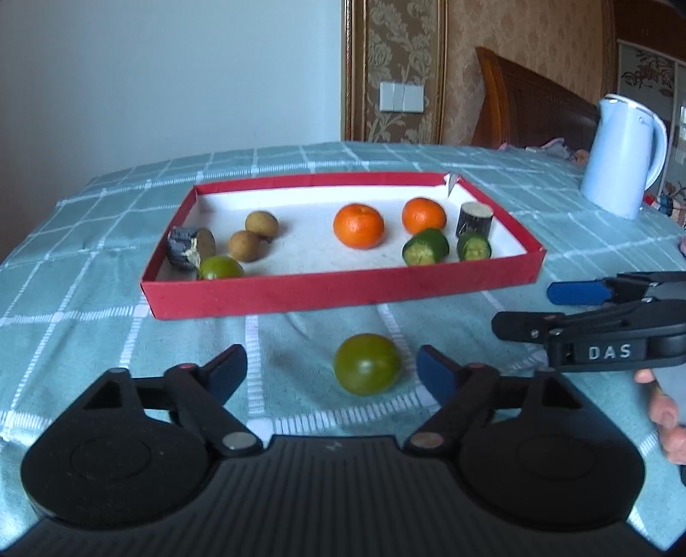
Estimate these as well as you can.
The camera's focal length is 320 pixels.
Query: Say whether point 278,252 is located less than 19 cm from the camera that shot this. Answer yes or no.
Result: no
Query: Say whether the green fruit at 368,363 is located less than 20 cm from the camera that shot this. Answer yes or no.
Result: yes
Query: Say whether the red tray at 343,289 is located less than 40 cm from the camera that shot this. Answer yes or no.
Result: yes
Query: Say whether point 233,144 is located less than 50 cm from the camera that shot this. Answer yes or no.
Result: no
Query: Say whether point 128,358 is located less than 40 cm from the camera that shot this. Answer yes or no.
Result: yes
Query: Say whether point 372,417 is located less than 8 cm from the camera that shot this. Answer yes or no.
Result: no
